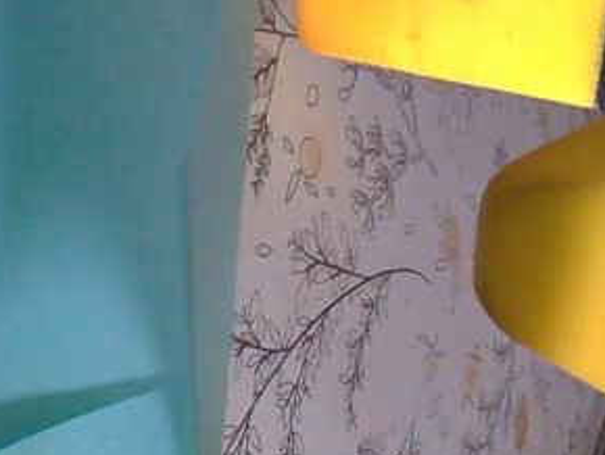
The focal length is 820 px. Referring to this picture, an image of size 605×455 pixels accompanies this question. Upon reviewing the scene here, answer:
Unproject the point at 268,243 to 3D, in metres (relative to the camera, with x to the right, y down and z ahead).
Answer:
(-0.007, 0.003, 0.161)

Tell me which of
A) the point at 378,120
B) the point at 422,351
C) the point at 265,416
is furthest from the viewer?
the point at 422,351

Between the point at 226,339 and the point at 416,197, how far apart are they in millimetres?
102

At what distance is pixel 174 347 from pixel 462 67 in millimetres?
72

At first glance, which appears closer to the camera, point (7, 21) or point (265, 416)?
point (7, 21)

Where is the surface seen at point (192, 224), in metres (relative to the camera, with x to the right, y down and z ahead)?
(-0.019, 0.000, 0.141)

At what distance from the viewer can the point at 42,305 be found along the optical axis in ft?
0.34

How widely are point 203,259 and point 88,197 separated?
3.4 cm

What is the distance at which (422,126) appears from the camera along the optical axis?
0.789 ft

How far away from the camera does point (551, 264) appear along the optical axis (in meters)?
0.07

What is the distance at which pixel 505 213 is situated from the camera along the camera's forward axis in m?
0.07

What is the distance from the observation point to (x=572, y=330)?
0.07 meters

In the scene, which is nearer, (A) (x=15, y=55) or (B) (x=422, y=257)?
(A) (x=15, y=55)

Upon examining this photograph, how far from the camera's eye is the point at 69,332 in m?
0.11

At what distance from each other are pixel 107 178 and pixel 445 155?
0.16 metres

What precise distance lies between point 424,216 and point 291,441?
9.4cm

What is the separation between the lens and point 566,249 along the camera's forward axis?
66 millimetres

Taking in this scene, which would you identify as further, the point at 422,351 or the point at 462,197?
the point at 462,197

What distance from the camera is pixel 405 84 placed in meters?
0.23

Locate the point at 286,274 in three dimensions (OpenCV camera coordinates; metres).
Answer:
(-0.004, 0.010, 0.167)

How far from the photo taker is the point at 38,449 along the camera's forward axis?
104 mm

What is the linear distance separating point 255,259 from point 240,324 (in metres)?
0.01

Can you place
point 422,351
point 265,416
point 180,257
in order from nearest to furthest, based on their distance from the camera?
point 180,257, point 265,416, point 422,351
